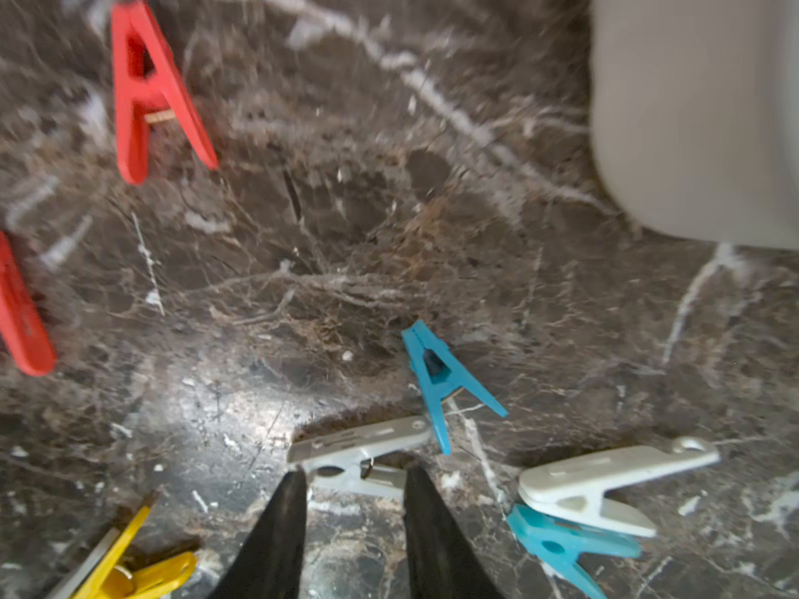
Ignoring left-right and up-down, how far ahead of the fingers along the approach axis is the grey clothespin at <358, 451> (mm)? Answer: 25 mm
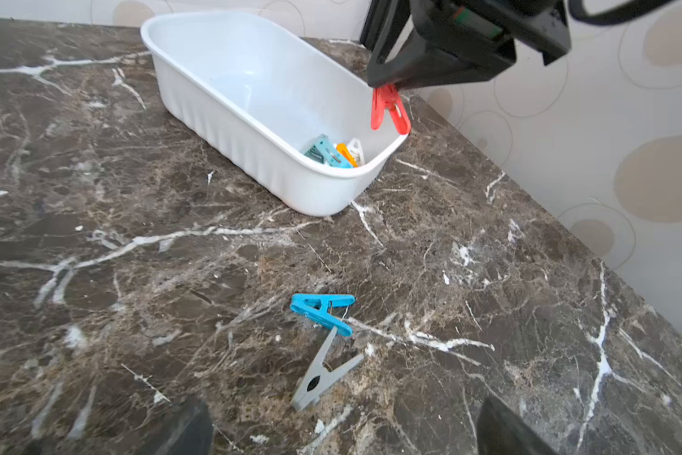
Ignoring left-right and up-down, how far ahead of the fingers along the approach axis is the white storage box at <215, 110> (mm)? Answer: 212 mm
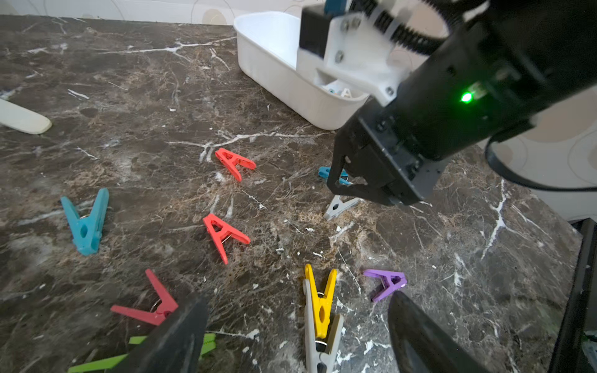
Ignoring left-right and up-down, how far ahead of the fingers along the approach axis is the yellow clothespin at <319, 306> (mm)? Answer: 57 mm
